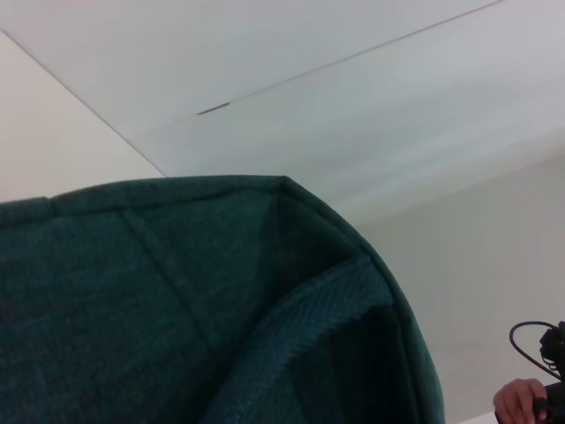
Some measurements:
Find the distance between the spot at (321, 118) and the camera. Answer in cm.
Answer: 81.0
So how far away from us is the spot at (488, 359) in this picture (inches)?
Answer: 58.9
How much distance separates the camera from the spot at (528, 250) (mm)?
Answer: 1497
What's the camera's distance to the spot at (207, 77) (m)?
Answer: 0.628
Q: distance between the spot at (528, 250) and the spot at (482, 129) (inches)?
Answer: 23.7
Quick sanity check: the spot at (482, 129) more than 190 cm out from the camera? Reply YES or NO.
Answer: NO
